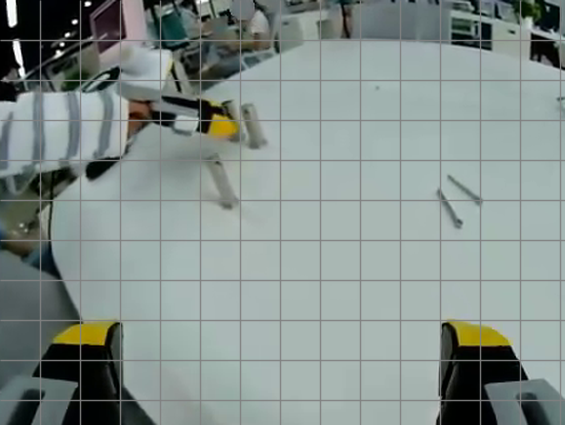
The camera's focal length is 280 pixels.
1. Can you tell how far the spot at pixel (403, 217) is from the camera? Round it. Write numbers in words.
twenty-four centimetres
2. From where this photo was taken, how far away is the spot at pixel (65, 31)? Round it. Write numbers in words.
three hundred thirteen centimetres
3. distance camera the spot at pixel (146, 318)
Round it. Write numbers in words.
twenty-one centimetres
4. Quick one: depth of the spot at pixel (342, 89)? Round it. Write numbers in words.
fifty centimetres
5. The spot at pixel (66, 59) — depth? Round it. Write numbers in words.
three hundred forty-one centimetres
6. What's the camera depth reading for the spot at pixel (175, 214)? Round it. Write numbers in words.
thirty-two centimetres
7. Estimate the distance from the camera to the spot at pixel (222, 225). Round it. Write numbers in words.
twenty-eight centimetres
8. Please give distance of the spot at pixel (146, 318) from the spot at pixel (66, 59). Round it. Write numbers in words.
five hundred seventy-five centimetres
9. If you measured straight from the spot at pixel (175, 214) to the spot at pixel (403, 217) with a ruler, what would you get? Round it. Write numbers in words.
twenty-five centimetres
